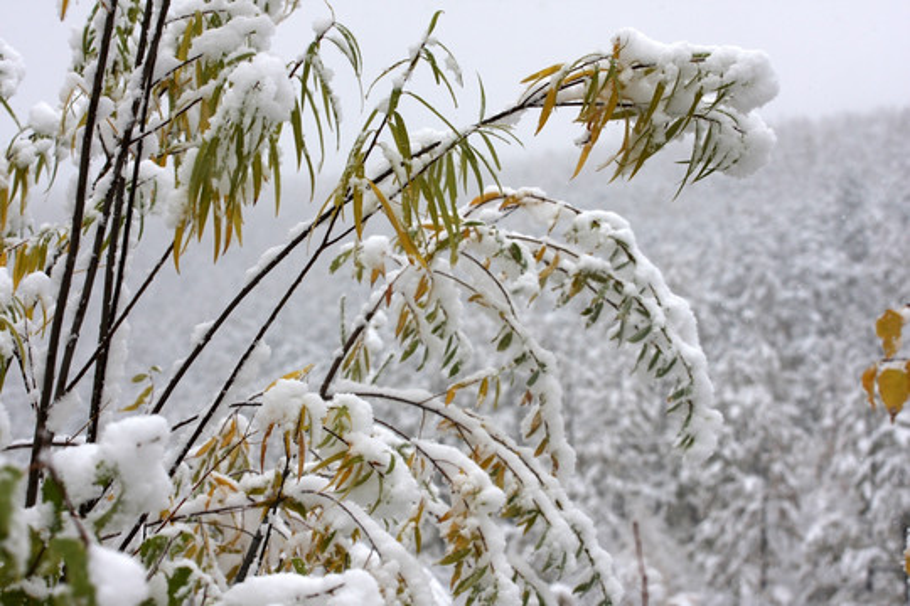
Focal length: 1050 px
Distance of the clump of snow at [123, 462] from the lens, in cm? 102cm.
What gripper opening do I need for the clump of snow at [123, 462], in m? 0.11m.
